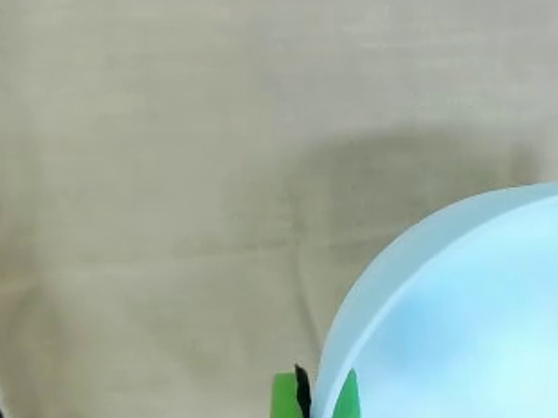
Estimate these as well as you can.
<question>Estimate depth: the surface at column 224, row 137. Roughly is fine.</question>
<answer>7 in.</answer>
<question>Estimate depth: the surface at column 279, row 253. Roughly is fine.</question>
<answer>7 in.</answer>
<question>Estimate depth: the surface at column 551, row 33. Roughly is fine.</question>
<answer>7 in.</answer>
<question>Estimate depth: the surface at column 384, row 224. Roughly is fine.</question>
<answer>7 in.</answer>
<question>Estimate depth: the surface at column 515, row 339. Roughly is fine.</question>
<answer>6 in.</answer>
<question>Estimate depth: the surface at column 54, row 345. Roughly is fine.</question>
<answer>8 in.</answer>
